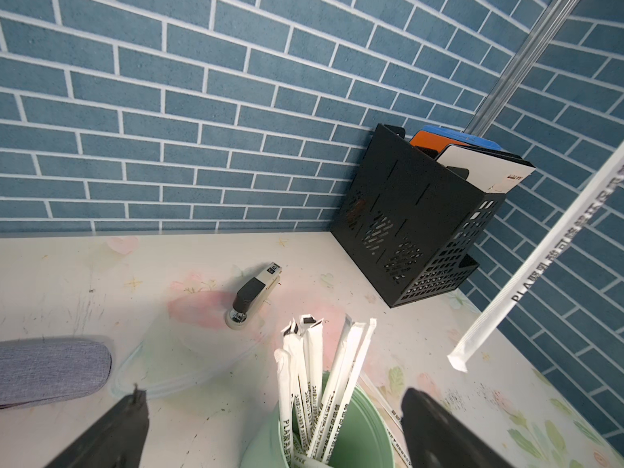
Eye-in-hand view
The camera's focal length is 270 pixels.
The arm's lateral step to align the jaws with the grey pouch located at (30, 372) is 28 centimeters to the left.
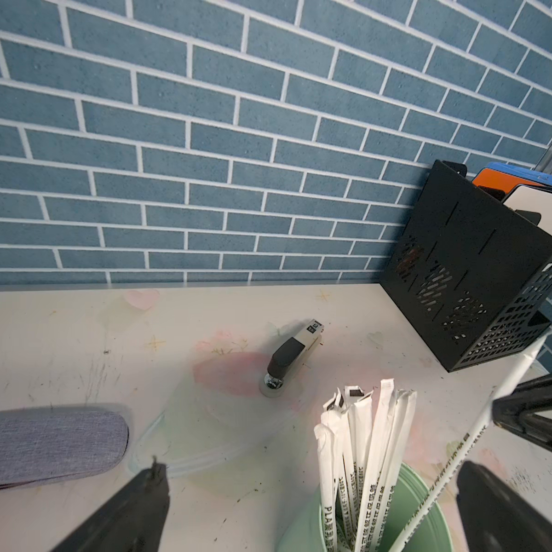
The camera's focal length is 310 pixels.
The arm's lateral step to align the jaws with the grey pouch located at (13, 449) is 28 centimeters to the left.
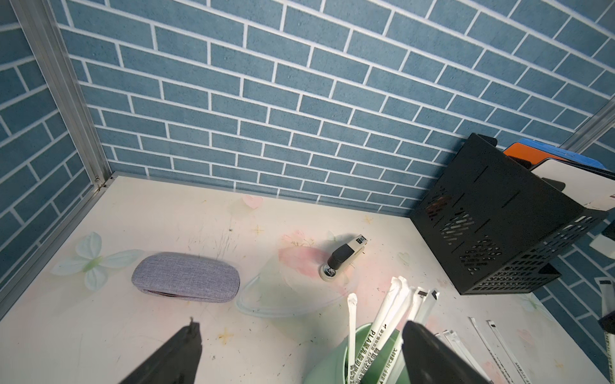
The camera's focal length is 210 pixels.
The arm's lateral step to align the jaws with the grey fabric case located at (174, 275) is 20 centimeters to the left.
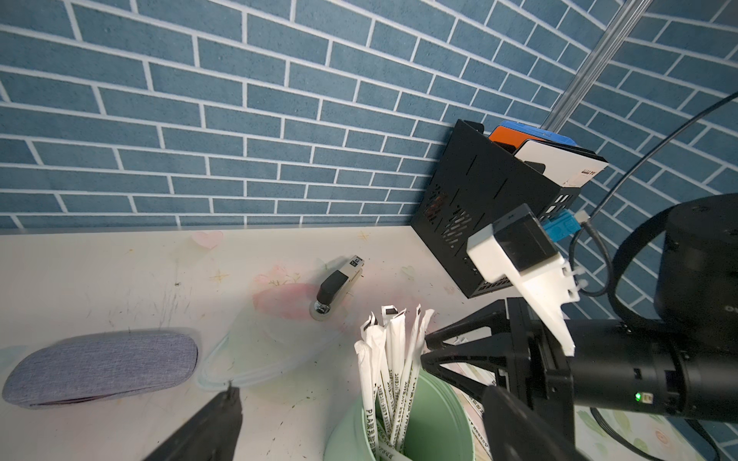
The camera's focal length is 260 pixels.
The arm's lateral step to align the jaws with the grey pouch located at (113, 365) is 28 centimeters to the left.
